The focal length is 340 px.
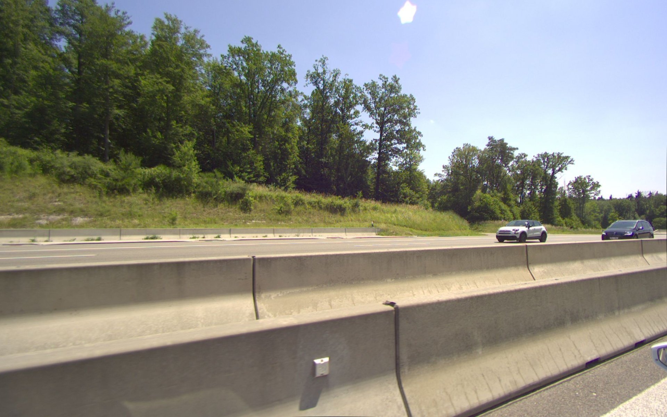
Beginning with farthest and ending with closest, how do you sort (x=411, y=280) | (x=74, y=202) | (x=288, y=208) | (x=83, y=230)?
(x=288, y=208) > (x=74, y=202) > (x=83, y=230) > (x=411, y=280)

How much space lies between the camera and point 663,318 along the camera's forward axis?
4677mm

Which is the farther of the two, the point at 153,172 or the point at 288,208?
the point at 288,208

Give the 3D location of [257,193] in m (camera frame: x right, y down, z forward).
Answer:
(-7.62, -1.62, 33.39)

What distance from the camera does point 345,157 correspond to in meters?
52.7

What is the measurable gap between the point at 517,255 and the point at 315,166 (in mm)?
46674

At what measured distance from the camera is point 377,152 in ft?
180

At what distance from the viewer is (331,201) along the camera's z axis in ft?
118

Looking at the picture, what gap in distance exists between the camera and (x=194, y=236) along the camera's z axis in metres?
23.6

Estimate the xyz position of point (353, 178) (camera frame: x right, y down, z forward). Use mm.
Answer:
(2668, -4710, 51363)

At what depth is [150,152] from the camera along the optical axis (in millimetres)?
40494

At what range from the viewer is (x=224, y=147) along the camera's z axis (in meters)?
44.3

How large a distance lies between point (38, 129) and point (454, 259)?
146 ft

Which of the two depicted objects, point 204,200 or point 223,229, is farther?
point 204,200

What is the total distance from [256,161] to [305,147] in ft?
47.0

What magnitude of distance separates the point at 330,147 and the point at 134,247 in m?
41.1

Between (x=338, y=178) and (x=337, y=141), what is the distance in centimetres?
544

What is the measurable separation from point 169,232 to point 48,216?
8.14 metres

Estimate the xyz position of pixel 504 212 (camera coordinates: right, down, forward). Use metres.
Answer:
(35.89, 0.34, 72.93)

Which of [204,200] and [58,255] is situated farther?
[204,200]

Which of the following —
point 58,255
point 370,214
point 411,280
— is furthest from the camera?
point 370,214

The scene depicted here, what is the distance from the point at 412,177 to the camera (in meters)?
61.7

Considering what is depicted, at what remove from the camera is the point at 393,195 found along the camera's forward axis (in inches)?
2216
